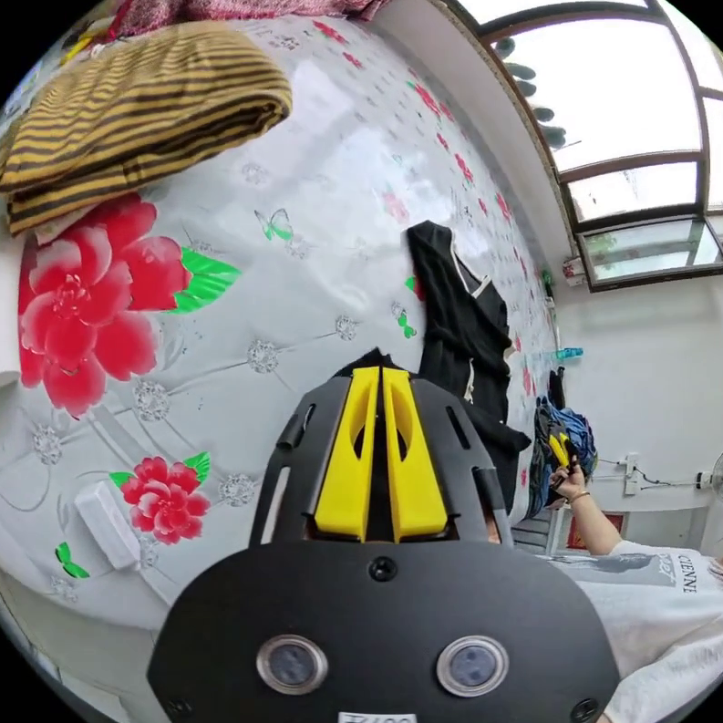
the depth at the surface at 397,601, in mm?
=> Roughly 37 millimeters.
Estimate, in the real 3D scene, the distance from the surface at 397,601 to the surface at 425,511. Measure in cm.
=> Roughly 2.8 centimeters.
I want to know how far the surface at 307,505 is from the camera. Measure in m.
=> Roughly 0.064 meters.
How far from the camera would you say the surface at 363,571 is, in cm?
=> Roughly 4.4 centimeters.
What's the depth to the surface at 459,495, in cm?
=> Roughly 6.4 centimeters.
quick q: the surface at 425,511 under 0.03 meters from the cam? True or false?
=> False.
